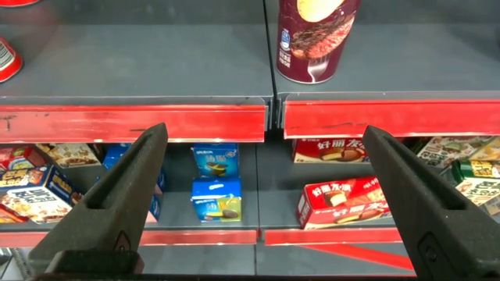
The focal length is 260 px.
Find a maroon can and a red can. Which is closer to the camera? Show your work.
Maroon can: at (316, 20), depth: about 21.6 cm
Red can: at (12, 62), depth: about 26.9 cm
Depths: 21.6 < 26.9
Answer: maroon can
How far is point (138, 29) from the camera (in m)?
0.328
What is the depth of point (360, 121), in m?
0.264
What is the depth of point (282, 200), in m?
0.603
